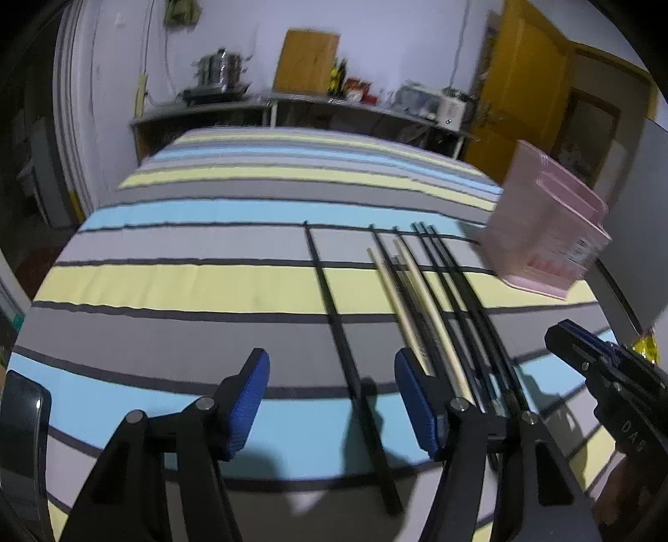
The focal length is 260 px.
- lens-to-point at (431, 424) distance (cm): 7
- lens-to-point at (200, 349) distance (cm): 14
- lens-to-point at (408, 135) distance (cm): 136
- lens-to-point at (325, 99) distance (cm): 101
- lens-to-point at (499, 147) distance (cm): 122
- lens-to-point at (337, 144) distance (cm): 45
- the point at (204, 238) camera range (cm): 21
